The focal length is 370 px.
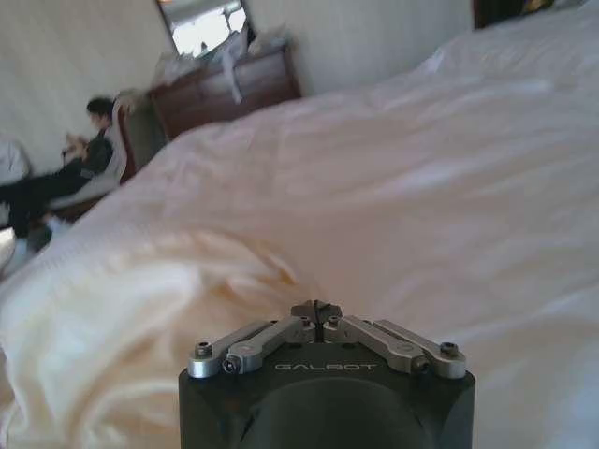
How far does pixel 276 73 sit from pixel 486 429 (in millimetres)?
2908

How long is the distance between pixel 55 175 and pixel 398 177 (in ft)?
10.051

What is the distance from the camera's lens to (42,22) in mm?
3045

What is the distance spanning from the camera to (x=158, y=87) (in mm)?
2833

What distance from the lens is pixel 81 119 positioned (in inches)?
133.26

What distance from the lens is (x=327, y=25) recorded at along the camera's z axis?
120.95 inches

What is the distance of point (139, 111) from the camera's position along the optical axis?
2.806 meters

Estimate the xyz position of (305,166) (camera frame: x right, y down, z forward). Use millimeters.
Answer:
(18, -110, 668)

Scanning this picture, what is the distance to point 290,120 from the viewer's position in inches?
47.52

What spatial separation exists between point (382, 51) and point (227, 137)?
2.472 metres

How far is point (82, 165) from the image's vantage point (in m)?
2.871

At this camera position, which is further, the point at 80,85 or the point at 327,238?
the point at 80,85

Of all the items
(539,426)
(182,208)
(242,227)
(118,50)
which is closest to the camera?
(539,426)

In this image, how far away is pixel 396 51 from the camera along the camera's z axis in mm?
3153

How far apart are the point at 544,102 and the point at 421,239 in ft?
1.396

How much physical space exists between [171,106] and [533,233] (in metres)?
2.994

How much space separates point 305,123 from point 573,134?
2.336ft

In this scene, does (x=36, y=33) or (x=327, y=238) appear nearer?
(x=327, y=238)

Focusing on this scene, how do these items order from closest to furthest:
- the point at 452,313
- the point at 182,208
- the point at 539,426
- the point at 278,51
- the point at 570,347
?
the point at 539,426 < the point at 570,347 < the point at 452,313 < the point at 182,208 < the point at 278,51

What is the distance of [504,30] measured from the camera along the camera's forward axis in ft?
3.613

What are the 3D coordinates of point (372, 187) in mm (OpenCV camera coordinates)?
(107, -56, 515)

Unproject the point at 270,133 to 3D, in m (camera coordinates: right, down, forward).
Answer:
(-0.072, -0.276, 1.075)

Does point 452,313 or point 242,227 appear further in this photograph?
point 242,227
